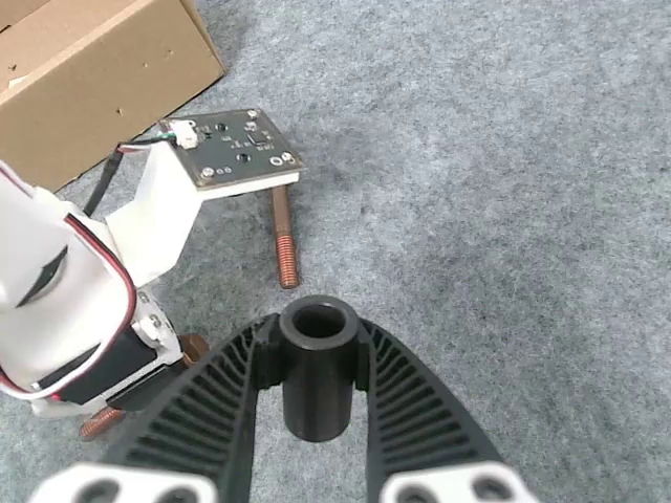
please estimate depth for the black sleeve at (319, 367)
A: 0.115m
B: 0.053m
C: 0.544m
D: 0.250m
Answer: A
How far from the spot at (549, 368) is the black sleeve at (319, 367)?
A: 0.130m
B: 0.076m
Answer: A
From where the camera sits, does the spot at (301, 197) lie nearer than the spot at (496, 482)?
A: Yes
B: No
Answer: B
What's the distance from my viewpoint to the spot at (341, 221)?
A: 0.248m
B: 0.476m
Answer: A
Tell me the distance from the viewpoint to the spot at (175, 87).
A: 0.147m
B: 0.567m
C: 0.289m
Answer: C
